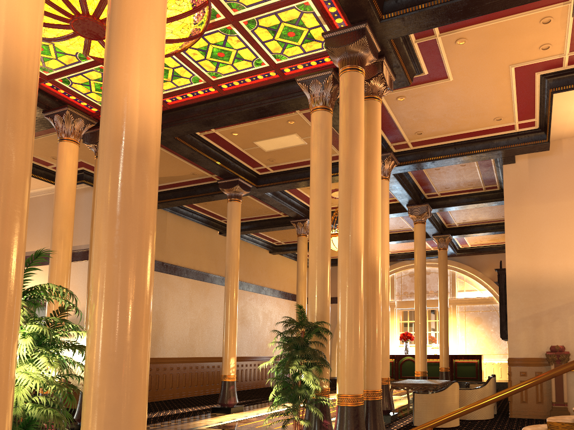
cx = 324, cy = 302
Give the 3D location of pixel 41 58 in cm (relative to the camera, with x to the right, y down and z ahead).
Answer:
(-461, -391, 783)

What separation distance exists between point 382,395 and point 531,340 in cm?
362

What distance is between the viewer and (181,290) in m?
16.2

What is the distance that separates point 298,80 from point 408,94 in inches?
90.2

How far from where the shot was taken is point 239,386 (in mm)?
19178

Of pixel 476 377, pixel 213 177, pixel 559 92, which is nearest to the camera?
pixel 559 92

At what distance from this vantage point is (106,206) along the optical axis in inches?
110

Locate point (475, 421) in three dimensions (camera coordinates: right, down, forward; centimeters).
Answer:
(322, 255, 1032)

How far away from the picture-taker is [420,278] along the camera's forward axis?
47.6ft

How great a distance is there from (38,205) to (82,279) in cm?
306

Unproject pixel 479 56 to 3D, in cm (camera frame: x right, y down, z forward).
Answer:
(243, -395, 786)

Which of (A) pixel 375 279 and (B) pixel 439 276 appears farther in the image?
(B) pixel 439 276

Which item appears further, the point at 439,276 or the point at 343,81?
the point at 439,276

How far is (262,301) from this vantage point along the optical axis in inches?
829

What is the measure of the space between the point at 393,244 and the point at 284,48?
47.3 feet

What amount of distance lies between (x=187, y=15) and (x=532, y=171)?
8.29 m

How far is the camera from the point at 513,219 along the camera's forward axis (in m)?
11.4

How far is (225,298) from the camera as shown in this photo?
12.3 metres

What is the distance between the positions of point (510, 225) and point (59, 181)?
9.51 metres

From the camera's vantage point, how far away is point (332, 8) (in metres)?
6.72

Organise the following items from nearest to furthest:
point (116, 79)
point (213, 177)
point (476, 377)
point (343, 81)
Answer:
point (116, 79) < point (343, 81) < point (213, 177) < point (476, 377)

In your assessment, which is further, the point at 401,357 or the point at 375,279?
the point at 401,357

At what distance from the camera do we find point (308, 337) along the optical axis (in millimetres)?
6662
